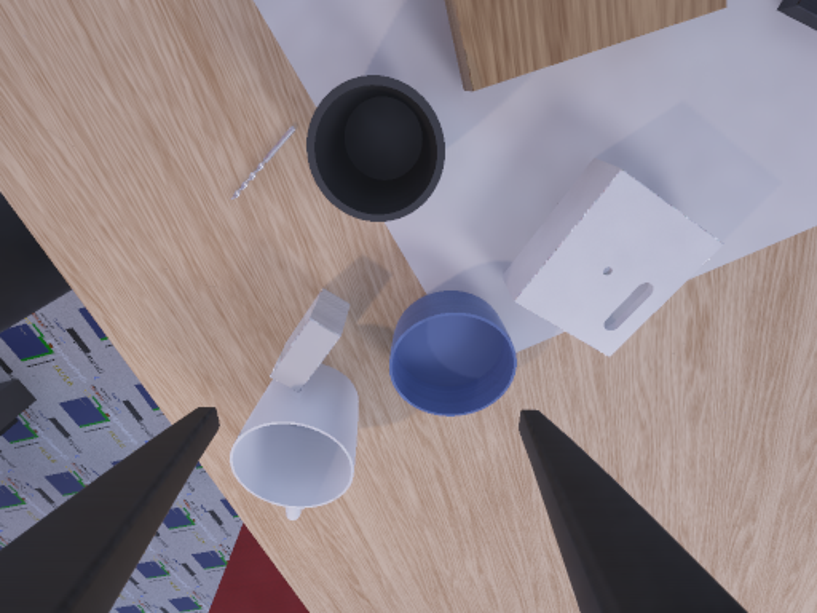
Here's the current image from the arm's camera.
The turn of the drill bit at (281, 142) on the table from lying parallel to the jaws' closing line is 43°.
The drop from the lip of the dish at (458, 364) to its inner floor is 29 mm.
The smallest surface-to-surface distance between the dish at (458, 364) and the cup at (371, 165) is 71 mm.
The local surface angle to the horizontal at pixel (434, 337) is 0°.
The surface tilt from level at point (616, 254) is 0°.
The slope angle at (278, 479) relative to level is 87°.
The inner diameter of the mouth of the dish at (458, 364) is 79 mm.
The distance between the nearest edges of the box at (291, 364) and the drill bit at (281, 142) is 76 mm.
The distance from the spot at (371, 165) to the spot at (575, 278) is 133 mm.
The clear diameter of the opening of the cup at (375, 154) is 54 mm.
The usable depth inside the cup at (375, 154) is 53 mm.
